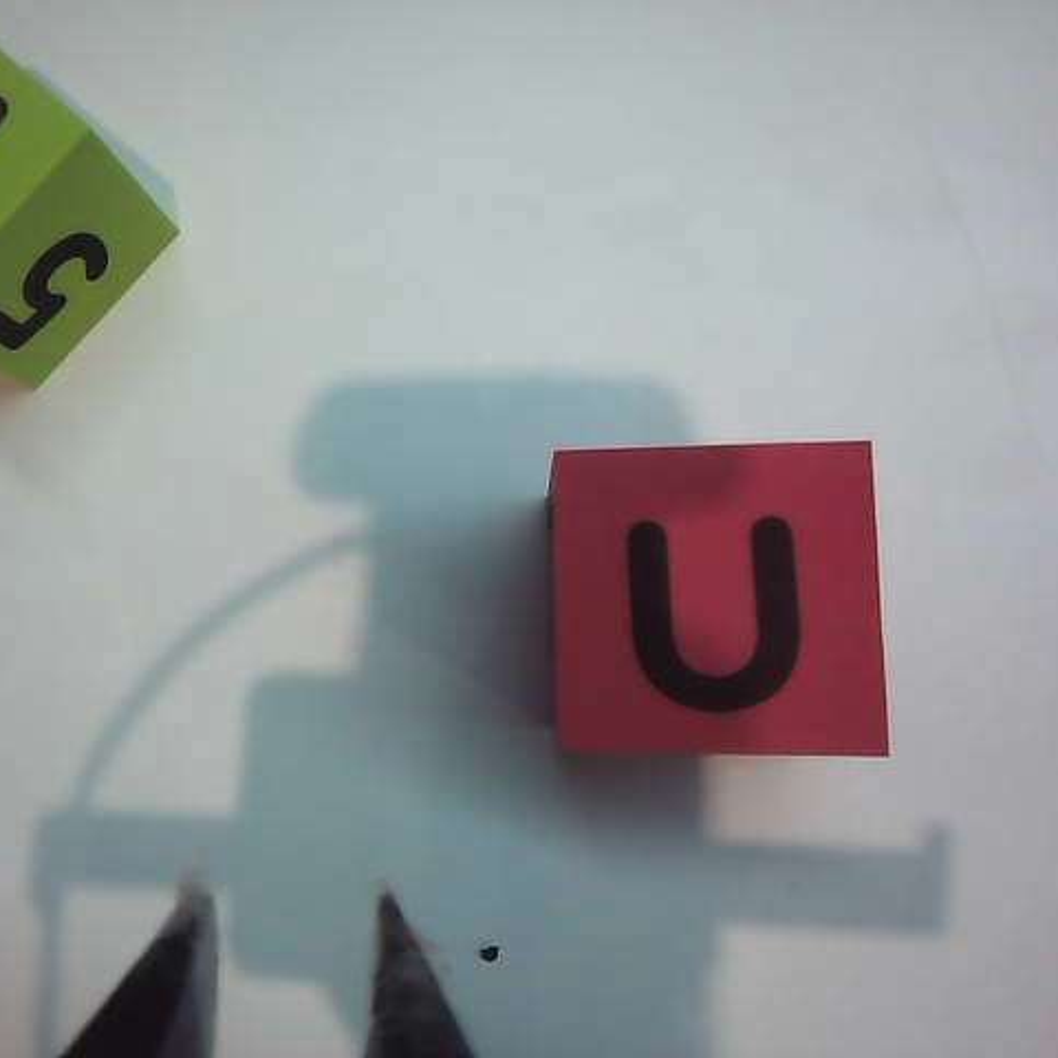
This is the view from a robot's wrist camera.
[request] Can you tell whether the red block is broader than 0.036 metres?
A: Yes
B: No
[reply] A
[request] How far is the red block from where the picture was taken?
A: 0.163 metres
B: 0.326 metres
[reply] A
